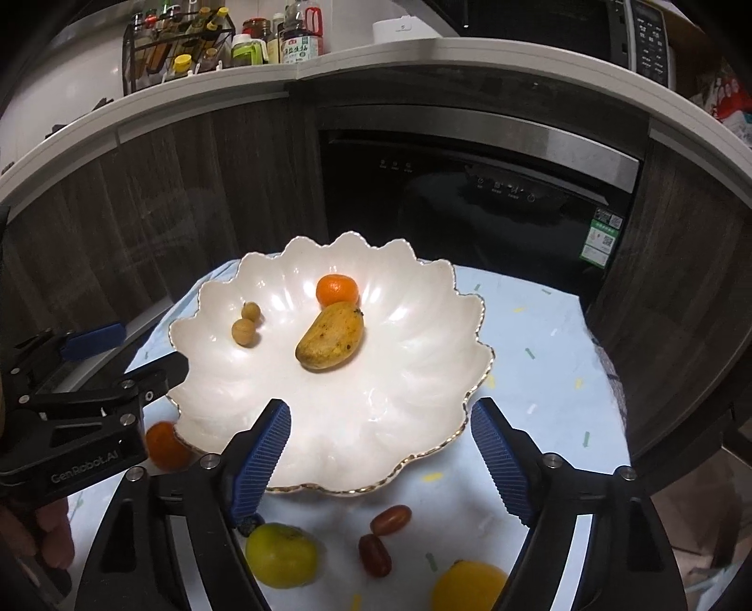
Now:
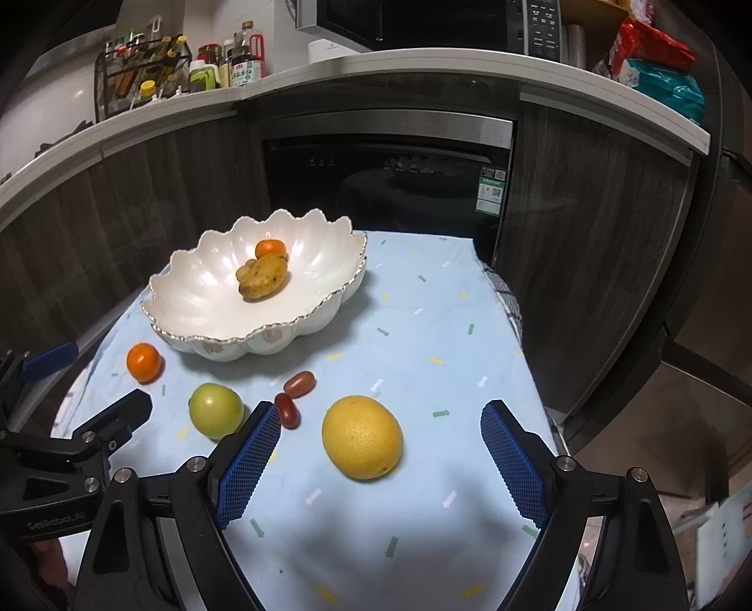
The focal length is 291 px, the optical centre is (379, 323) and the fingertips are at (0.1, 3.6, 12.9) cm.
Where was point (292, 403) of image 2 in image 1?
[380, 543]
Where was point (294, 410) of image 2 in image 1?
[384, 554]
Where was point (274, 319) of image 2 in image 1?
[349, 409]
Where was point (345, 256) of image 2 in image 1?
[443, 318]
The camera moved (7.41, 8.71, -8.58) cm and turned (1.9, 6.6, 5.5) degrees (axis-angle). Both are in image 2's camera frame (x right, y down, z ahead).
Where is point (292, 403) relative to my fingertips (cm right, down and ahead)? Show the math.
Same point in image 1: (380, 543)
Lens distortion: too large to triangulate
Depth by eye ≈ 22.8 cm
Right of the camera ≈ -7.3 cm
Down from the camera ≈ 6.6 cm
From the fingertips = (right, down, depth) - fingertips = (-7.3, 6.6, 22.8) - (0.1, 3.6, 12.9) = (-7.4, 3.0, 9.9) cm
If I closed now, would that point be between the fingertips? no
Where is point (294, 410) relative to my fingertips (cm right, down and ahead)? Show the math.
Same point in image 1: (384, 554)
Lens distortion: too large to triangulate
Depth by eye ≈ 22.2 cm
Right of the camera ≈ -6.9 cm
Down from the camera ≈ 7.0 cm
From the fingertips = (right, down, depth) - fingertips = (-6.9, 7.0, 22.2) - (0.1, 3.6, 12.9) = (-7.0, 3.4, 9.3) cm
If I closed now, would that point be between the fingertips? no
